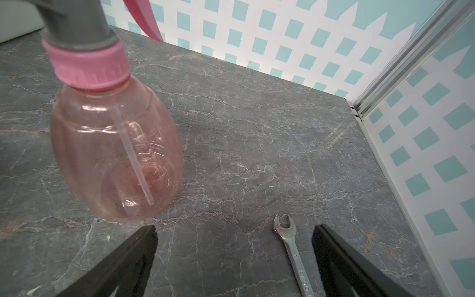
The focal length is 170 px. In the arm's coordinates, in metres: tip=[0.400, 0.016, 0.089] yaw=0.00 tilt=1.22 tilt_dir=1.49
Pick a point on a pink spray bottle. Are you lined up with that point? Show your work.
Pink spray bottle: pixel (116, 141)
Where the gripper would land if lowered vertically: (216, 264)
Gap right in the picture ≈ -0.073 m
Gap up in the picture ≈ 0.037 m
Picture right, in the arm's axes = (cos(yaw), sin(yaw)) = (cos(0.00), sin(0.00)) = (1.000, 0.000)
Picture up, in the arm's axes = (-sin(yaw), cos(yaw)) = (0.000, 1.000)
Move = gap right × picture right + gap up × picture up = -0.073 × (1.000, 0.000) + 0.037 × (0.000, 1.000) = (-0.073, 0.037) m
New position = tip + move = (0.400, 0.016) + (-0.073, 0.037) = (0.327, 0.053) m
Length of the move = √((-0.073)² + 0.037²) = 0.082 m
Lined up (within 0.02 m)? 0.082 ≥ 0.02, so no
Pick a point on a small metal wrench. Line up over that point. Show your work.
Small metal wrench: pixel (287, 233)
Where the gripper would land if lowered vertically: (216, 264)
Gap right in the picture ≈ 0.073 m
Gap up in the picture ≈ 0.028 m
Picture right, in the arm's axes = (cos(yaw), sin(yaw)) = (cos(0.00), sin(0.00)) = (1.000, 0.000)
Picture up, in the arm's axes = (-sin(yaw), cos(yaw)) = (0.000, 1.000)
Move = gap right × picture right + gap up × picture up = 0.073 × (1.000, 0.000) + 0.028 × (0.000, 1.000) = (0.073, 0.028) m
New position = tip + move = (0.400, 0.016) + (0.073, 0.028) = (0.473, 0.044) m
Length of the move = √(0.073² + 0.028²) = 0.078 m
Already lined up (within 0.02 m)? 0.078 ≥ 0.02, so no
